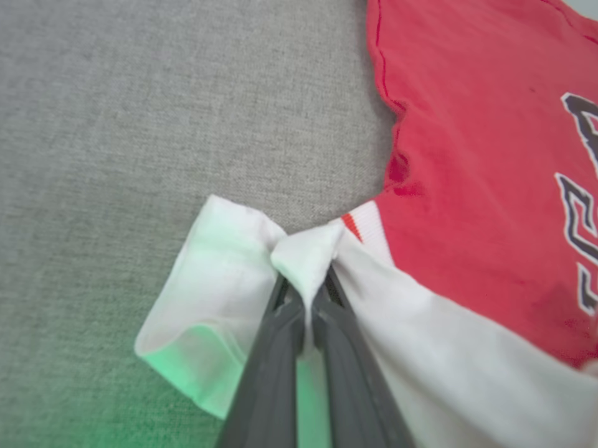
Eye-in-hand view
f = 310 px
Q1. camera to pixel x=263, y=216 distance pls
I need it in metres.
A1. Around 0.102 metres.

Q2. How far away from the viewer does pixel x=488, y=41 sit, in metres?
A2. Around 0.175 metres.

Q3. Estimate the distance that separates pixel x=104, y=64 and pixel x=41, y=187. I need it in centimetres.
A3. Around 5.9 centimetres.

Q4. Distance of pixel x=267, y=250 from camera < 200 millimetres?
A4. Yes.

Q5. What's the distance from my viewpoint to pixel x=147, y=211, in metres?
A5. Around 0.102 metres.

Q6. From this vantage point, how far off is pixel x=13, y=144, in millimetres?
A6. Around 104 millimetres.

